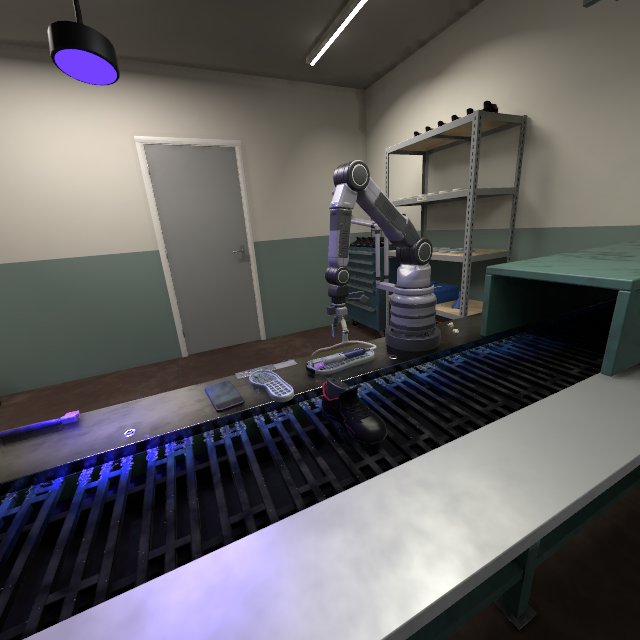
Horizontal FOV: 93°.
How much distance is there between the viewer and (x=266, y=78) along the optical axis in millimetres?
2915

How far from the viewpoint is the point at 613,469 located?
1.794 ft

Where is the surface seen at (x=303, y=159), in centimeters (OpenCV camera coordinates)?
(-17.5, -170.7, 324.3)

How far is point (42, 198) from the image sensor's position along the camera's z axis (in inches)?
96.31

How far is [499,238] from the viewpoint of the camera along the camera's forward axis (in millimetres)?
2290

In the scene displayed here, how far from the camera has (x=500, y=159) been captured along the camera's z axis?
2.17 m

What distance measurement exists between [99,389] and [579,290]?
339.7 centimetres

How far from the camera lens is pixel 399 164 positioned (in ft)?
10.14

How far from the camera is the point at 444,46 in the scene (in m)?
2.40

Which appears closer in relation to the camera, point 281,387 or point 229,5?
point 281,387

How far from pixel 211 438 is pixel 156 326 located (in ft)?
8.73

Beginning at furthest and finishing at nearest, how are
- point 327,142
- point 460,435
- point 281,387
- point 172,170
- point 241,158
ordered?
point 327,142
point 241,158
point 172,170
point 281,387
point 460,435

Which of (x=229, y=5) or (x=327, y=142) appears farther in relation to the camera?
(x=327, y=142)

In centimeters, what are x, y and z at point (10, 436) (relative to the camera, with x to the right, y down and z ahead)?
(-76.9, 29.0, 75.8)

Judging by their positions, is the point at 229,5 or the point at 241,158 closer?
the point at 229,5

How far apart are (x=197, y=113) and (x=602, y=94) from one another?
2918mm

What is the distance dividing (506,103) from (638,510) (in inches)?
94.42

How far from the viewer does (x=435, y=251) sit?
2429 mm

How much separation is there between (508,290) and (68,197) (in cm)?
322.6

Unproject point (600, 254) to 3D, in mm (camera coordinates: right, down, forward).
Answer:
(1097, -256, 1193)

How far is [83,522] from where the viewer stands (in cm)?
59.6

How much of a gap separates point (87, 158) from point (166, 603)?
3200 millimetres

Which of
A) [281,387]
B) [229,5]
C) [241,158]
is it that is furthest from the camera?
[241,158]
